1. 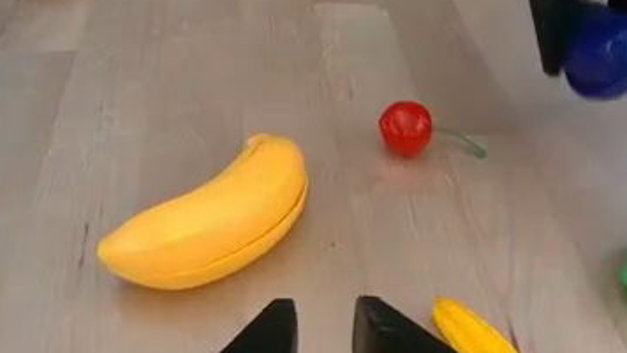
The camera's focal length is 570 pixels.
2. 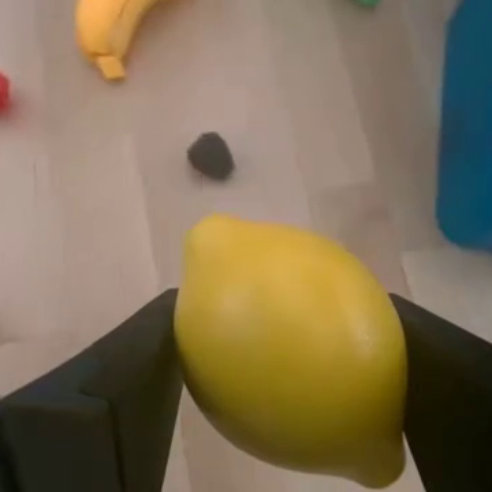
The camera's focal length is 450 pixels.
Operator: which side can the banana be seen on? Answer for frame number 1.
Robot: left
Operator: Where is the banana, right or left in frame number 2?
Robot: left
